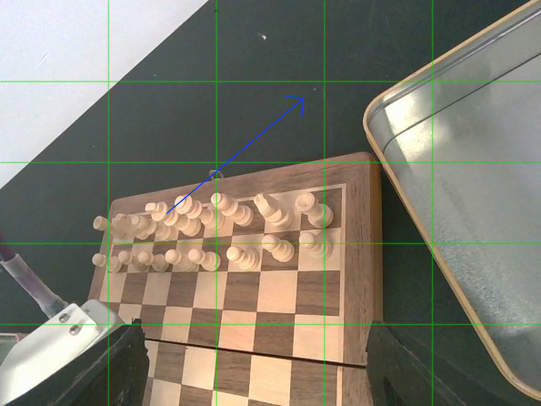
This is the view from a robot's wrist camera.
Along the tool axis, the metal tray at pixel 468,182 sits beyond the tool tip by 15.0 cm.
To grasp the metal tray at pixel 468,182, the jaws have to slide right.
